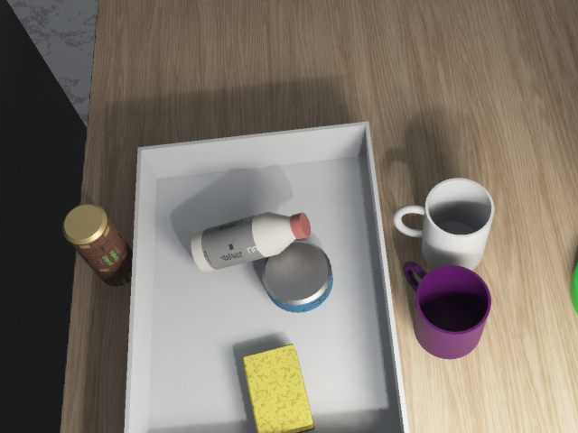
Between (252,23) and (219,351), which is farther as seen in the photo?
(252,23)

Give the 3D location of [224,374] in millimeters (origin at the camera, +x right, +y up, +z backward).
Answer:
(-77, -189, -886)

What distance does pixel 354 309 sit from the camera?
35.62 inches

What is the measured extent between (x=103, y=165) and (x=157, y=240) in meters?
0.15

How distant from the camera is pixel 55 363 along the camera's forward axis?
1488 millimetres

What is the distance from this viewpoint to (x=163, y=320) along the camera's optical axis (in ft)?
3.04

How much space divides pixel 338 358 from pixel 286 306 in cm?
8.7

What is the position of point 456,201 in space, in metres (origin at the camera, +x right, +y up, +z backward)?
(0.203, 0.018, -0.898)

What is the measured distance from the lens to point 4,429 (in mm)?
1252

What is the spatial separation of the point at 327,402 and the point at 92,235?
1.079ft

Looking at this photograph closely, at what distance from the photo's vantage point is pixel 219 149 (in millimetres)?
973

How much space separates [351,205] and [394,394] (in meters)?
0.25

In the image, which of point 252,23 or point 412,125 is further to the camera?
point 252,23

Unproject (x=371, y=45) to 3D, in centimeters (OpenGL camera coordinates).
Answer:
(12.2, 25.2, -109.6)

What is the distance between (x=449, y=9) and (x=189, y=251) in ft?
1.75

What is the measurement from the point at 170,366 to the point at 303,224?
237 mm

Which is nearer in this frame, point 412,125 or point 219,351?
point 219,351

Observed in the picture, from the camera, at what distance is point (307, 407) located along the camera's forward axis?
0.83 m

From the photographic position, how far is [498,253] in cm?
92.0

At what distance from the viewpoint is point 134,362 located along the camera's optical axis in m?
0.84

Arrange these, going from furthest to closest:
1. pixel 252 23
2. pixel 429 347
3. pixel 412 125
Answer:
pixel 252 23 → pixel 412 125 → pixel 429 347

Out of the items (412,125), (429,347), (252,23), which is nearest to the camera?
(429,347)

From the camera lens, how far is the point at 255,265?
37.33 inches
